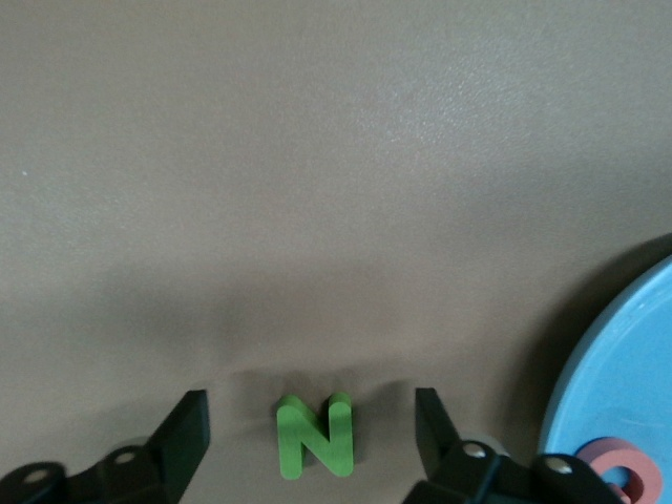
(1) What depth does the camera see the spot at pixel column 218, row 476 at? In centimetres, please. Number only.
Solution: 16.9
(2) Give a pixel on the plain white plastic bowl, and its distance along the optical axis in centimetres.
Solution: can't see any plain white plastic bowl
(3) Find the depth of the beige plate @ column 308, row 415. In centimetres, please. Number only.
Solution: not visible
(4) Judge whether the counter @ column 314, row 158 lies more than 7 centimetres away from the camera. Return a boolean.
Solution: true
